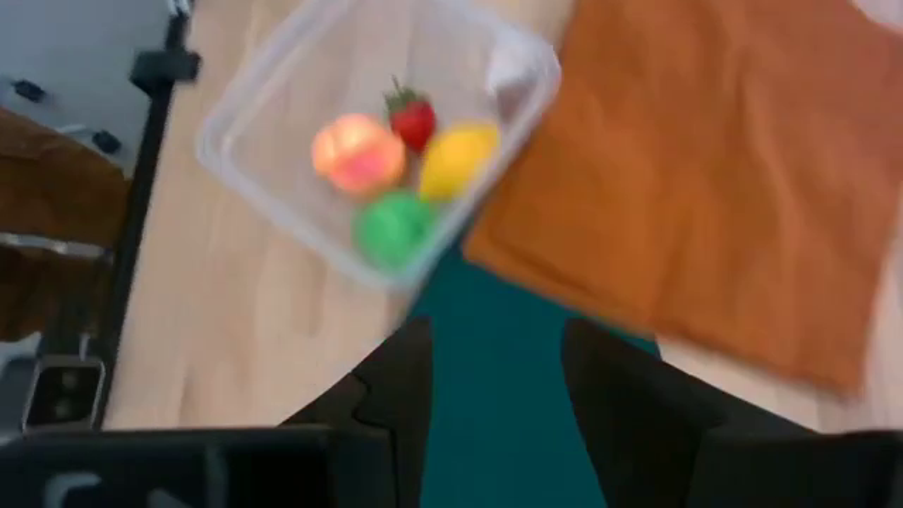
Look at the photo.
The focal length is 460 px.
What depth does the camera see the red toy strawberry at?

29.7 centimetres.

What depth does the camera see the yellow fruit at?

27.6 centimetres.

What lateral offset separates the red toy strawberry from the gripper's fingertips?

Left 3.4 centimetres.

For the red toy strawberry, give the up-or-down offset from the gripper's boresight in the wrist image.

Up 3.8 centimetres.

Does the hand have to go higher or lower in its camera image to point at the yellow fruit?

Up.

